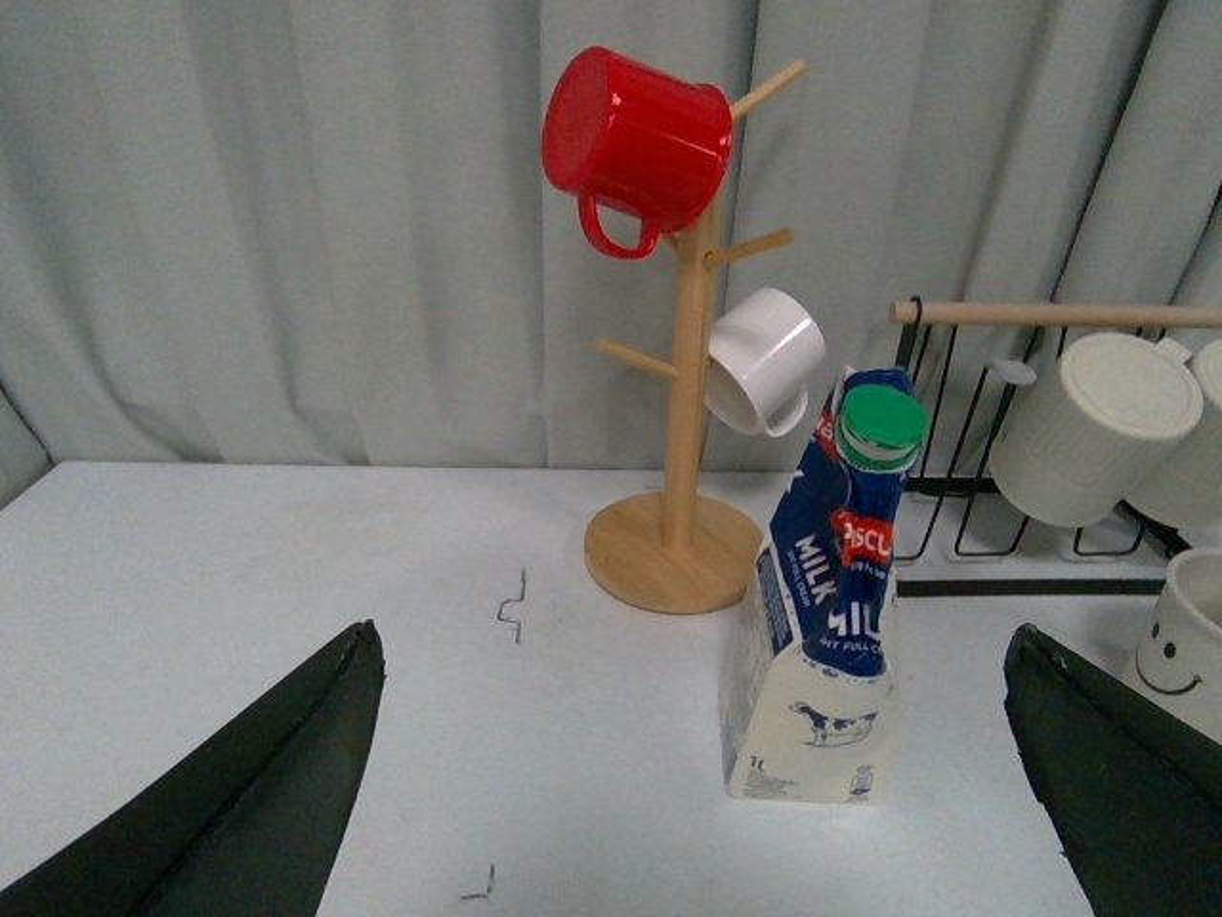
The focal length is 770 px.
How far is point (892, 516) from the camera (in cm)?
27.8
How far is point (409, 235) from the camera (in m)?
0.488
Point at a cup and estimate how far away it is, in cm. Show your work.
Pixel: (638, 142)
Edges: (597, 249), (660, 71)
Apparent size = √((660 - 597)² + (249 - 71)²) = 189 px
Physical size ≈ 8.4 cm
Distance = focal length × physical size / apparent size = 770 × 8.4 / 189 = 34.2 cm
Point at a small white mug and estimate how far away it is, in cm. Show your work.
Pixel: (1100, 419)
Edges: (1044, 372), (1147, 475)
Apparent size = √((1147 - 1044)² + (475 - 372)²) = 146 px
Physical size ≈ 7.8 cm
Distance = focal length × physical size / apparent size = 770 × 7.8 / 146 = 41.1 cm
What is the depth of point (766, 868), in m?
0.340
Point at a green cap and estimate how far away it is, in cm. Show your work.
Pixel: (884, 421)
Edges: (837, 426), (927, 426)
Apparent size = 927 - 837 = 90 px
Physical size ≈ 3.0 cm
Distance = focal length × physical size / apparent size = 770 × 3.0 / 90 = 25.7 cm
